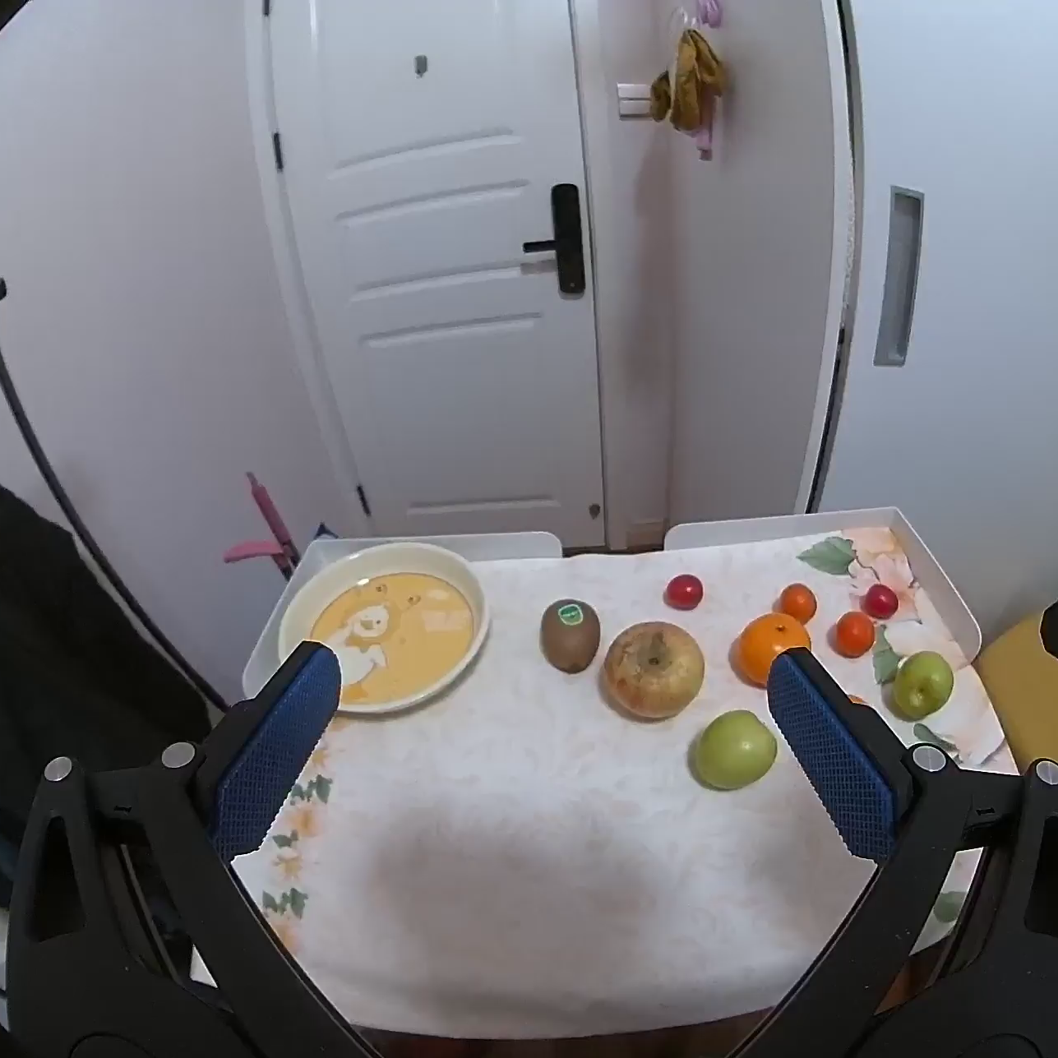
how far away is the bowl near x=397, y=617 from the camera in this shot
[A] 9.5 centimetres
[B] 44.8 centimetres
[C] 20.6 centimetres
[B]
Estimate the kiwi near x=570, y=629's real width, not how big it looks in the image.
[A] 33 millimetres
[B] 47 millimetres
[B]
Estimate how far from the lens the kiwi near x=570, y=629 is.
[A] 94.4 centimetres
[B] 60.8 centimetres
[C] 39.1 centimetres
[C]
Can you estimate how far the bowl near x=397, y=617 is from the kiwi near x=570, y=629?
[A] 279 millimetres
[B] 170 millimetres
[B]
